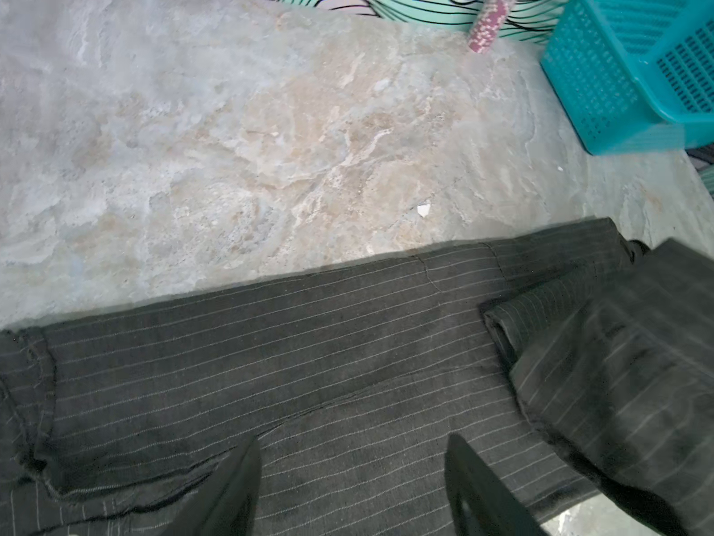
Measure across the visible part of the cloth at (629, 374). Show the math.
Physical size ≈ 17.6 cm
Edge pixels: (578, 469), (696, 253)
Apparent size = √((696 - 578)² + (469 - 253)²) = 246 px
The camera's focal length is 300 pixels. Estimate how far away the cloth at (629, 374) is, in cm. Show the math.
Depth = focal length · physical size / apparent size = 300 · 17.6 / 246 = 21.5 cm
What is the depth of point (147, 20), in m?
0.349
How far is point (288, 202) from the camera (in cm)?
31.7
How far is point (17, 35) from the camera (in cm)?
30.4
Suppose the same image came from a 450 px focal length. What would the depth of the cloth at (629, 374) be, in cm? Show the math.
Depth = focal length · physical size / apparent size = 450 · 17.6 / 246 = 32.2 cm
